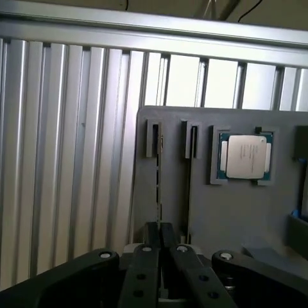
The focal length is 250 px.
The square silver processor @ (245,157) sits 9.9 inches from the camera.
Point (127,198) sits 10.4 inches from the camera.
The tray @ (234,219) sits 10.5 inches from the camera.
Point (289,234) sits 10.6 inches from the camera.
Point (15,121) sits 9.8 inches from the camera.
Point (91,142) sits 10.1 inches from the camera.
